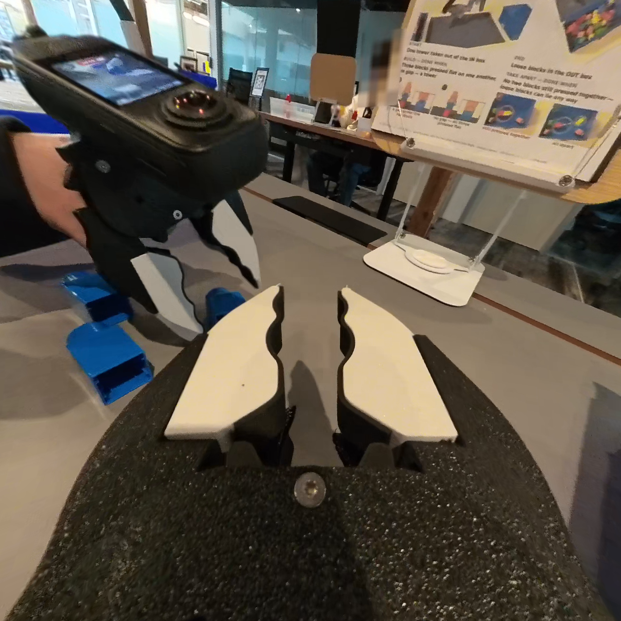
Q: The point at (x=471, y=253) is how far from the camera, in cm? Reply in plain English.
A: Seen from the camera, the point at (x=471, y=253) lies at a depth of 256.9 centimetres.
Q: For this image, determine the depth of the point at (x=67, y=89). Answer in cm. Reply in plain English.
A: Seen from the camera, the point at (x=67, y=89) lies at a depth of 9.4 centimetres.
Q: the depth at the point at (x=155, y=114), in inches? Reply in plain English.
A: The range from the camera to the point at (x=155, y=114) is 3.5 inches.
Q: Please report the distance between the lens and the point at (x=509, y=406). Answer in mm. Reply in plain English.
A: The distance between the lens and the point at (x=509, y=406) is 240 millimetres.
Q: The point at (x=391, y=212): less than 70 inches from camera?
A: no
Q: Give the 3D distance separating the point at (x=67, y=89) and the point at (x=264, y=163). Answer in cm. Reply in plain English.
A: The actual distance between the point at (x=67, y=89) and the point at (x=264, y=163) is close to 7.3 centimetres.
